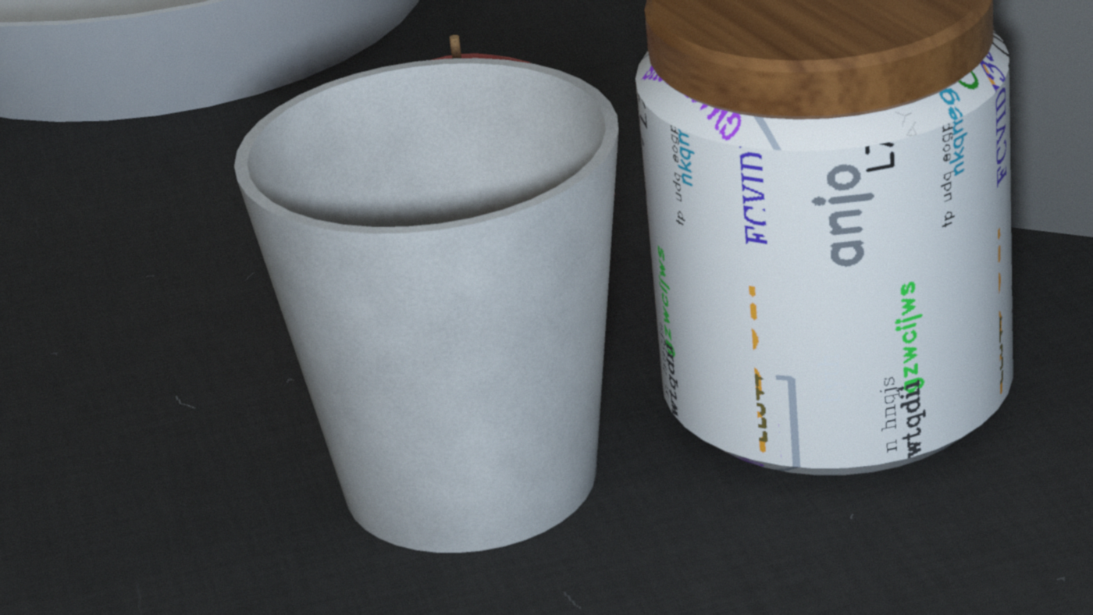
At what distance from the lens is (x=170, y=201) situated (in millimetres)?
835

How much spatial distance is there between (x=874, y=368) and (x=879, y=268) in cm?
2.7

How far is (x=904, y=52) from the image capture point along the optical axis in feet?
2.024

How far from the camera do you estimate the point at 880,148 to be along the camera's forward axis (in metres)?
0.621

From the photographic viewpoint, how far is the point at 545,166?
0.673 metres

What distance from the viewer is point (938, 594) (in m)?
0.626

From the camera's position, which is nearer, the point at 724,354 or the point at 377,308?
the point at 377,308

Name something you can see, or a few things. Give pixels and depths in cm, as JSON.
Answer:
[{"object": "jar", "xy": [828, 225], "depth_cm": 63.0}]

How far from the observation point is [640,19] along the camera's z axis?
918 millimetres

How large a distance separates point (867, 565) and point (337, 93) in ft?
0.564

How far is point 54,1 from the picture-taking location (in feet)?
3.184

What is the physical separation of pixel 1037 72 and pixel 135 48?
28.7cm

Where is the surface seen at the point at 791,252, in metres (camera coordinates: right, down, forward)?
(0.057, -0.013, 0.635)

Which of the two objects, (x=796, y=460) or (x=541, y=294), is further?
(x=796, y=460)

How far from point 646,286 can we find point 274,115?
0.475 ft

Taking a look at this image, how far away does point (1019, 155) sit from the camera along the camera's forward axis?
2.489 ft

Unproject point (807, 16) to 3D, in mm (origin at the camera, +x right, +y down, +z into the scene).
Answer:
(61, -68, 636)
